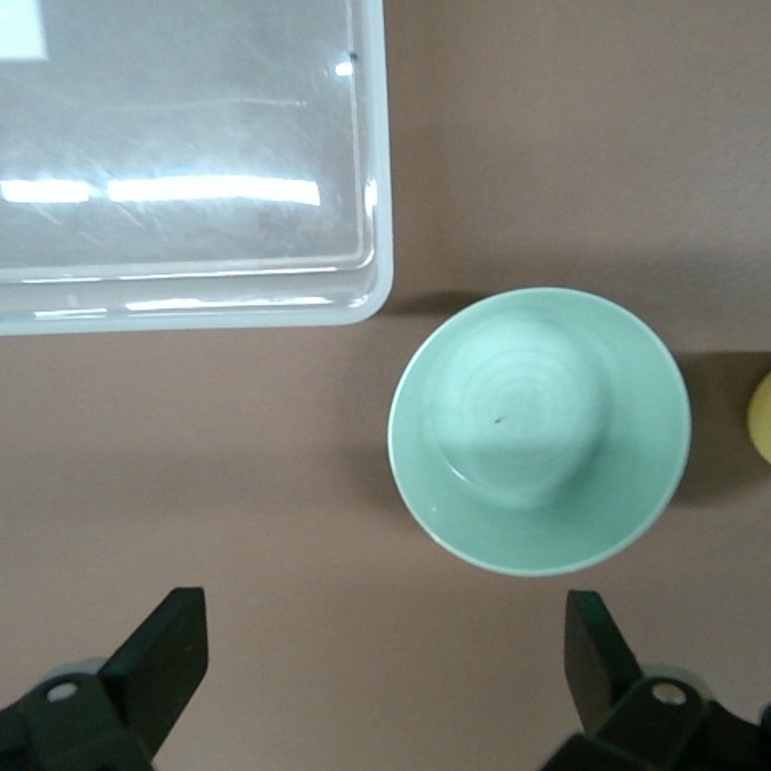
### Give the distance from the end effector fingertips to the bowl located at (540, 429).
[A] 0.035 meters
[B] 0.149 meters
[C] 0.057 meters
[D] 0.092 meters
[B] 0.149 meters

